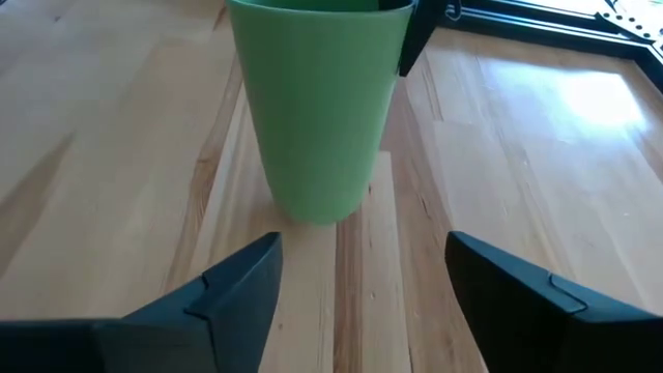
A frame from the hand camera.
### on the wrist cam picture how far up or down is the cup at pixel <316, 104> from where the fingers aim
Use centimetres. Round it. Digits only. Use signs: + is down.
-4

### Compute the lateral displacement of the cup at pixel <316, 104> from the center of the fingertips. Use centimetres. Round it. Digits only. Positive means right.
-2

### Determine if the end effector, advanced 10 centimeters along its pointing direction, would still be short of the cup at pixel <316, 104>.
No.

